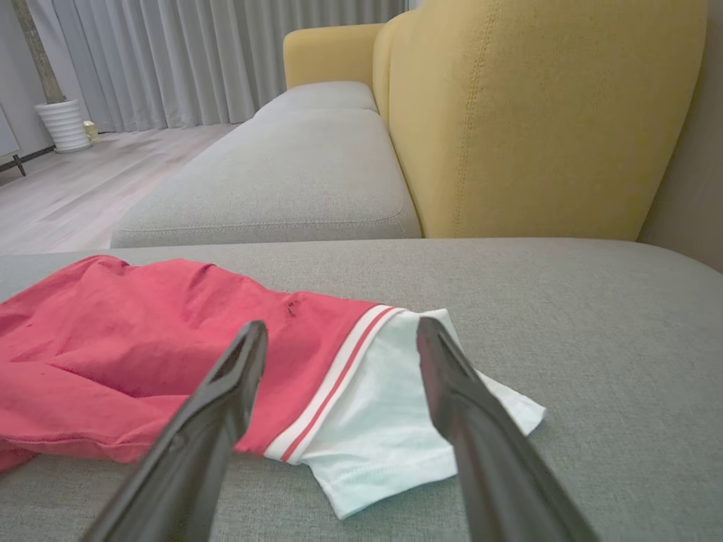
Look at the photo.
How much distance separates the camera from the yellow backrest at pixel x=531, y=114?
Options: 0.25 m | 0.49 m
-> 0.49 m
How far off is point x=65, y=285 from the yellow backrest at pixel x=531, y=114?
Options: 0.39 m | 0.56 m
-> 0.56 m
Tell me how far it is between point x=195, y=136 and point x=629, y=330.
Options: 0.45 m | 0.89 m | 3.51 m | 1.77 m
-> 3.51 m
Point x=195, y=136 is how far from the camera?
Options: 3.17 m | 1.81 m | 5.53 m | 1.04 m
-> 3.17 m
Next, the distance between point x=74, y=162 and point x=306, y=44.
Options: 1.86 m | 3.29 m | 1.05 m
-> 1.86 m
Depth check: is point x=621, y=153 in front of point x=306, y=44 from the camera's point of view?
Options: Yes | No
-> Yes
